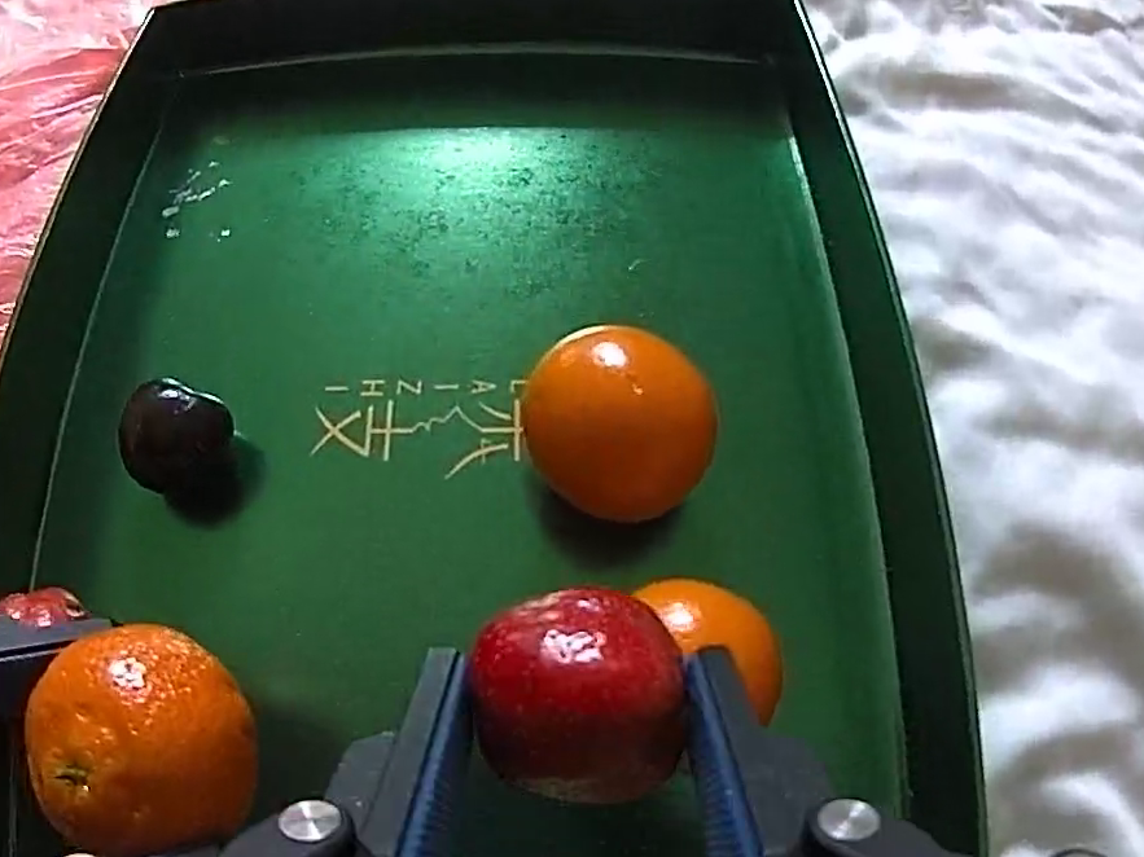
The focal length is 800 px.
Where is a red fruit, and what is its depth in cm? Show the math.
Position in the image: (574, 673)
Opposite edges: (471, 699), (684, 693)
Size in the image = sqrt((684 - 471)^2 + (699 - 693)^2) = 213 px
Real size: about 3.1 cm
Distance = focal length * real size / size in the image = 800 * 3.1 / 213 = 11.6 cm
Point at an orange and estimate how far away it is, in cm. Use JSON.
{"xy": [135, 720], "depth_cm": 10.8}
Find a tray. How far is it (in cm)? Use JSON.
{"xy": [337, 206], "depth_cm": 21.5}
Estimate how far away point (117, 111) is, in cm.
20.1
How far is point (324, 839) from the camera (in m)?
0.075
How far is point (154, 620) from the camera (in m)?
0.167
